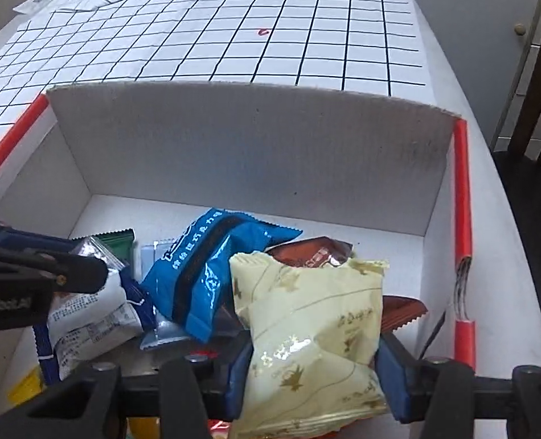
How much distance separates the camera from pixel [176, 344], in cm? 23.5 cm.
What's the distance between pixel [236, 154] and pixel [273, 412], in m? 0.193 m.
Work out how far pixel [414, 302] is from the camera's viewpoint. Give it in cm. 21.0 cm.
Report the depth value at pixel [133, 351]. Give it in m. 0.248 m.
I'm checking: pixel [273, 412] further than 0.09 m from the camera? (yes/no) Yes.
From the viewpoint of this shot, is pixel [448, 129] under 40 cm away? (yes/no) Yes.
